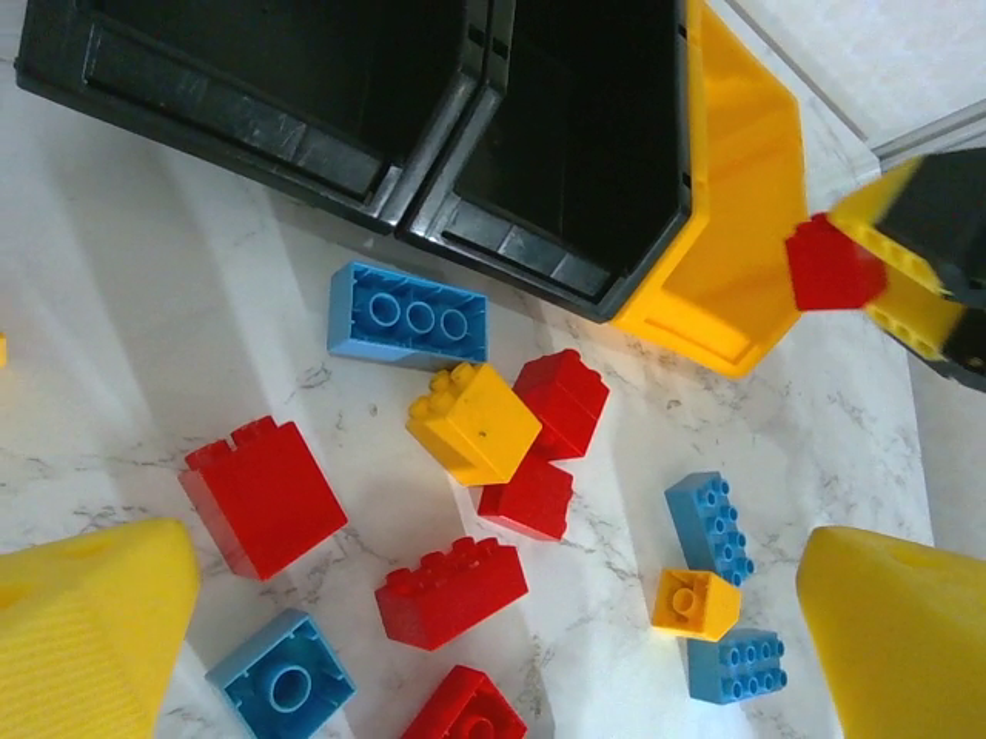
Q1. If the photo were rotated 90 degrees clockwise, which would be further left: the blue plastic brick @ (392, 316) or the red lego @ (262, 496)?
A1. the red lego

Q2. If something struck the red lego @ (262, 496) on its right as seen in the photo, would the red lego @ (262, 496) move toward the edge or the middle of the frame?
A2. the edge

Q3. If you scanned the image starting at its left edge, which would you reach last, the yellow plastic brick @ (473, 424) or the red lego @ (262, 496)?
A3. the yellow plastic brick

